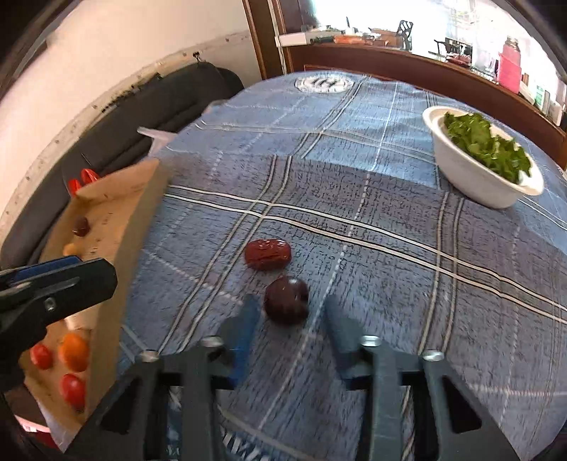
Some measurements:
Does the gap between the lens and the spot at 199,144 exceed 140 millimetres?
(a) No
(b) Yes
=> b
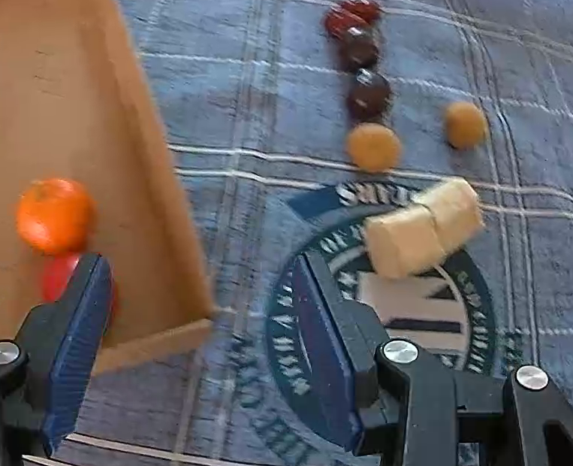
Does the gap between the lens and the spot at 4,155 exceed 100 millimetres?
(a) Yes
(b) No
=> a
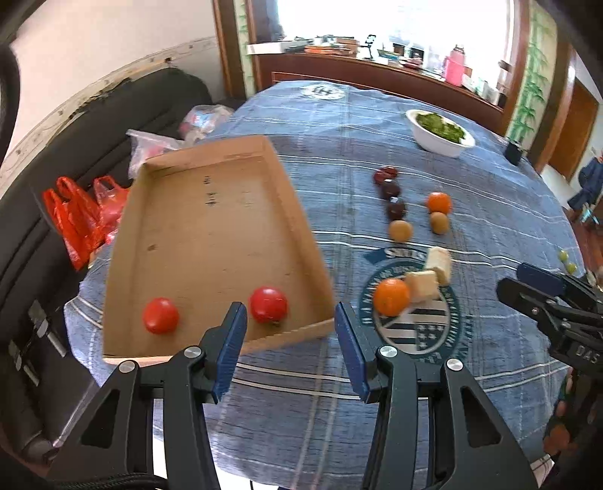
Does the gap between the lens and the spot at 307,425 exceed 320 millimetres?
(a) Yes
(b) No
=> b
